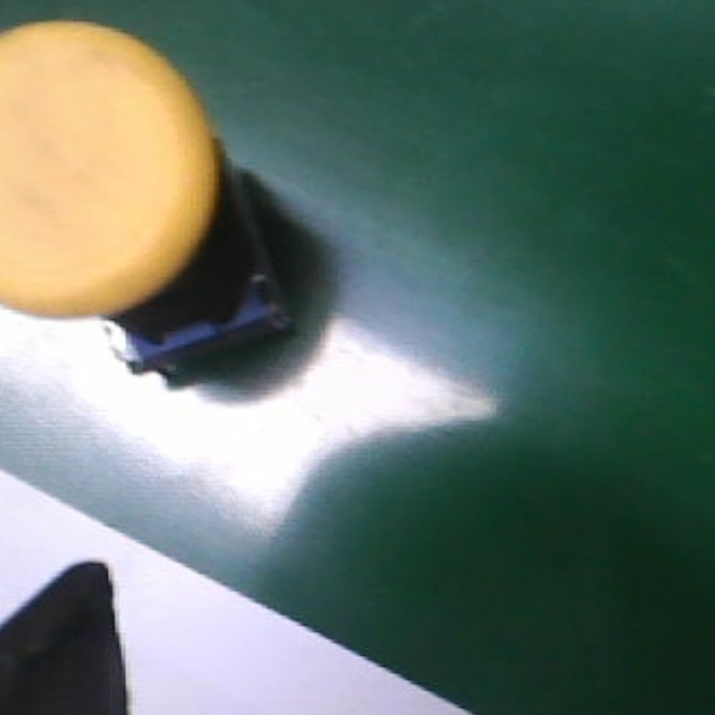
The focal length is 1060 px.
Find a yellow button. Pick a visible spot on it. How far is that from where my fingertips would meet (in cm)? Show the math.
Where the fingertips would meet: at (433, 631), depth ≈ 11.7 cm
Yellow button: at (66, 154), depth ≈ 13.4 cm
Forward = object depth - fingertip depth = 13.4 - 11.7 = 1.7 cm
Right of the fingertips ≈ -4.6 cm
Down from the fingertips ≈ -5.6 cm
Total distance = √(forward² + right² + down²) = √(1.7² + (-4.6)² + (-5.6)²) = 7.4 cm
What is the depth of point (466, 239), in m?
0.206
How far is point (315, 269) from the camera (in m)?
0.206
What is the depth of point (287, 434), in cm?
20.3
